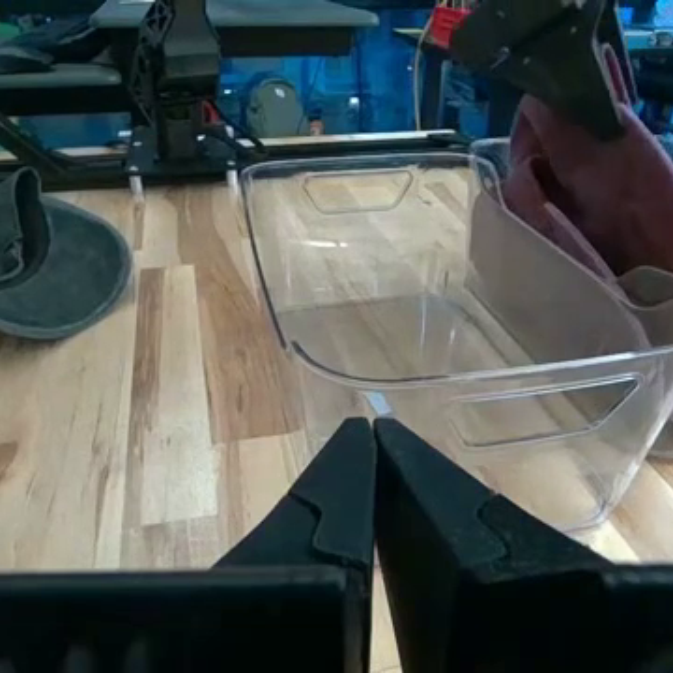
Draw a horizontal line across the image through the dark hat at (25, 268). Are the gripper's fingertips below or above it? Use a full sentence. The gripper's fingertips appear below the dark hat at (25, 268) in the image.
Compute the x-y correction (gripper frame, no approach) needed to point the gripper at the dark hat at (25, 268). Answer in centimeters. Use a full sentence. It's 23.9 centimeters left and 5.8 centimeters down in the gripper's frame.
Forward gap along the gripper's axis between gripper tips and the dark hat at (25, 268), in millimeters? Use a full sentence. The fingertips would come level with the dark hat at (25, 268) after a forward move of 361 millimeters.
